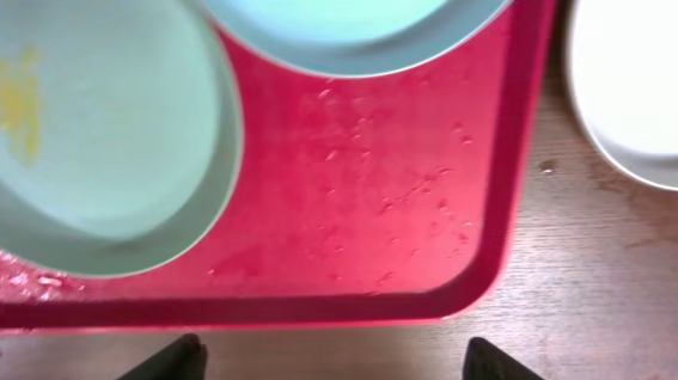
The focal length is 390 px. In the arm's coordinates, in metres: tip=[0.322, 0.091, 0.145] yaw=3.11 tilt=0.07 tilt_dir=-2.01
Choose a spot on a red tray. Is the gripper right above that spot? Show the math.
Red tray: pixel (360, 237)
Where the gripper would land: (325, 182)
Offset right in the picture ~ 0.022 m
Offset up in the picture ~ -0.037 m
Picture right, in the arm's axes = (cos(yaw), sin(yaw)) = (cos(3.11), sin(3.11)) = (-1.000, 0.032)
Picture up, in the arm's axes = (-sin(yaw), cos(yaw)) = (-0.032, -1.000)
Move = offset right * picture right + offset up * picture up = 0.022 * (-1.000, 0.032) + (-0.037) * (-0.032, -1.000) = (-0.021, 0.038) m
Goal = tip + move = (0.322, 0.091) + (-0.021, 0.038) = (0.301, 0.129) m
Length of the move = sqrt((-0.021)**2 + 0.038**2) = 0.043 m
Lined up (within 0.02 m)? 0.043 >= 0.02, so no
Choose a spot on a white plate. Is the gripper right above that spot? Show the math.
White plate: pixel (641, 60)
Where the gripper would land: (325, 182)
Offset right in the picture ~ 0.175 m
Offset up in the picture ~ 0.071 m
Picture right, in the arm's axes = (cos(yaw), sin(yaw)) = (cos(3.11), sin(3.11)) = (-1.000, 0.032)
Picture up, in the arm's axes = (-sin(yaw), cos(yaw)) = (-0.032, -1.000)
Move = offset right * picture right + offset up * picture up = 0.175 * (-1.000, 0.032) + 0.071 * (-0.032, -1.000) = (-0.177, -0.065) m
Goal = tip + move = (0.322, 0.091) + (-0.177, -0.065) = (0.145, 0.026) m
Length of the move = sqrt((-0.177)**2 + (-0.065)**2) = 0.189 m
Lined up (within 0.02 m)? 0.189 >= 0.02, so no
